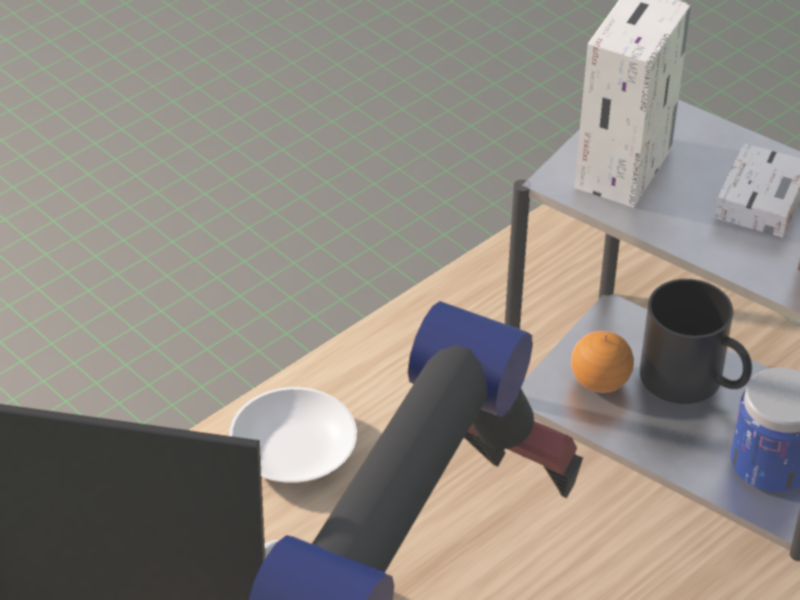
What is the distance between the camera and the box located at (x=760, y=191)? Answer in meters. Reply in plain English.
The image puts the box located at (x=760, y=191) at a depth of 1.96 metres.

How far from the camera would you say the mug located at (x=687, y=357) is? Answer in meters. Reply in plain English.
The mug located at (x=687, y=357) is at a depth of 2.15 metres.

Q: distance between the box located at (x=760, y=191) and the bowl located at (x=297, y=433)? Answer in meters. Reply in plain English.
A straight line from the box located at (x=760, y=191) to the bowl located at (x=297, y=433) would be 0.54 metres long.

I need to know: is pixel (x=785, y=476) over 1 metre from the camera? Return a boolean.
True

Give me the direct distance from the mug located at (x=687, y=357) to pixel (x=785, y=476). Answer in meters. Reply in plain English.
A straight line from the mug located at (x=687, y=357) to pixel (x=785, y=476) would be 0.16 metres long.

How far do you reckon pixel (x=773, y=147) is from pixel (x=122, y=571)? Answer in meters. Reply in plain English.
The distance from pixel (x=773, y=147) to pixel (x=122, y=571) is 0.78 metres.

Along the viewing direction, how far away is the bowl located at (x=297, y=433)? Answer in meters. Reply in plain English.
Along the camera's viewing axis, the bowl located at (x=297, y=433) is 2.17 metres out.

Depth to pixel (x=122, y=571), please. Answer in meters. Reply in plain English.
The camera is separated from pixel (x=122, y=571) by 1.68 metres.

